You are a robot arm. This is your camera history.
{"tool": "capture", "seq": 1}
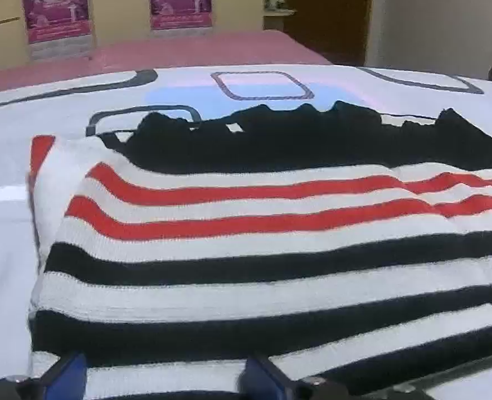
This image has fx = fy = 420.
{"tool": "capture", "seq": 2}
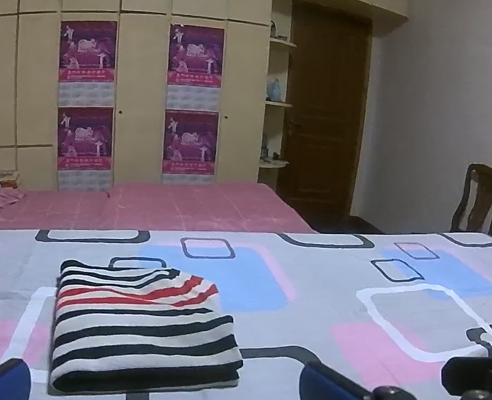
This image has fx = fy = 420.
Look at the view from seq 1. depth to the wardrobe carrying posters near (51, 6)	212 cm
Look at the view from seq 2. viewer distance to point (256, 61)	302 cm
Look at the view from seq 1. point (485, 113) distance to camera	55 cm
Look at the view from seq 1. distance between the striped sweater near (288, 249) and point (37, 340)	13 cm
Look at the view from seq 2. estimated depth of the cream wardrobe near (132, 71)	277 cm
